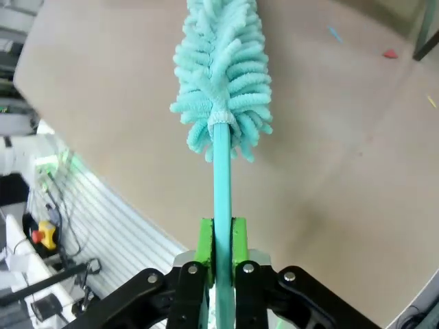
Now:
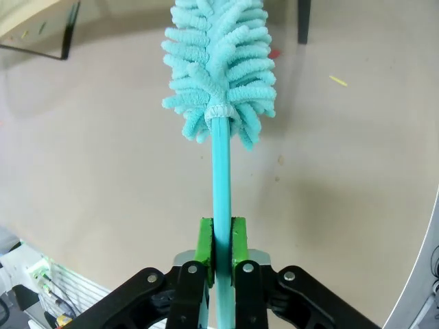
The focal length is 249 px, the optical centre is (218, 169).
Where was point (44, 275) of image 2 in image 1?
[48, 172]
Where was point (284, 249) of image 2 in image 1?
[337, 221]
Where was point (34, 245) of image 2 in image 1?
[62, 134]
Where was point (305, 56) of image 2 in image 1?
[415, 70]
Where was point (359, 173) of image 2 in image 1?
[420, 180]
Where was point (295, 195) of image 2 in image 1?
[368, 176]
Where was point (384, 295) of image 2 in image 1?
[392, 303]
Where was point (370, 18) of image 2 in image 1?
out of view
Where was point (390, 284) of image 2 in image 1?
[401, 295]
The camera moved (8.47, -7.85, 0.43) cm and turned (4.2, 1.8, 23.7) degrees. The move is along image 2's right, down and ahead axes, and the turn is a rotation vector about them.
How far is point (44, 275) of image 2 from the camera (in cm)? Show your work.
Same point in image 1: (48, 172)
Lens distortion: too large to triangulate
Depth by eye ≈ 64.6 cm
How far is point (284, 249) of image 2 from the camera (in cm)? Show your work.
Same point in image 1: (337, 221)
Lens distortion: too large to triangulate
Depth by eye ≈ 30.1 cm
